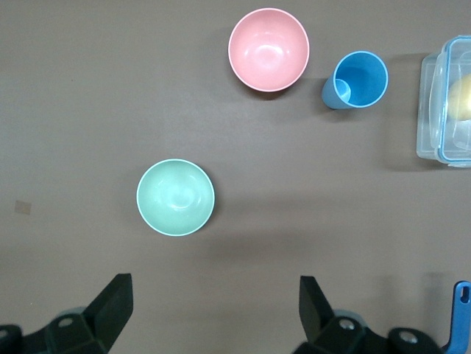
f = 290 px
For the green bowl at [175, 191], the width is 5.4 in.
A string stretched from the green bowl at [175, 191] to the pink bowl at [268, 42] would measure 12.6 in.
